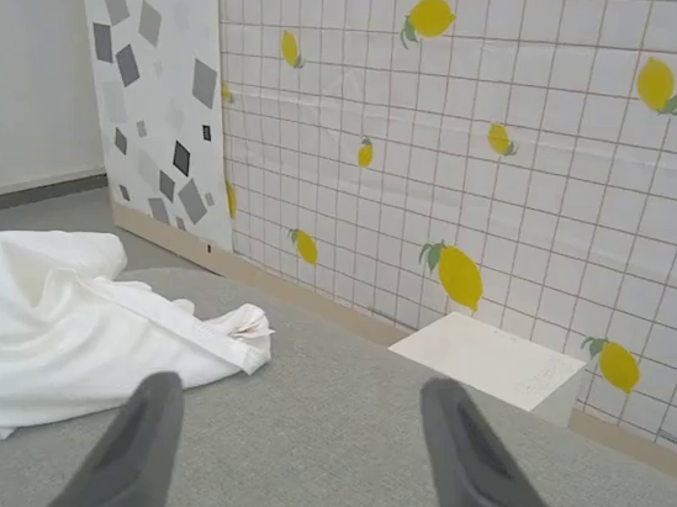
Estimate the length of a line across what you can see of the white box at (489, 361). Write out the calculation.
Real size: about 23.5 cm
Edge pixels: (416, 332), (577, 396)
Size in pixels = sqrt((577 - 416)^2 + (396 - 332)^2) = 173 px
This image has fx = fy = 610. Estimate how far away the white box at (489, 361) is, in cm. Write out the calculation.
Distance from the camera = focal length * real size / size in pixels = 610 * 23.5 / 173 = 82.9 cm
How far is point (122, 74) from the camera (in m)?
1.43
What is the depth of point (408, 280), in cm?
102.1
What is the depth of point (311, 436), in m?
0.35
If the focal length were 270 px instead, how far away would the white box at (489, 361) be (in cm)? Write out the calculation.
Distance from the camera = focal length * real size / size in pixels = 270 * 23.5 / 173 = 36.7 cm
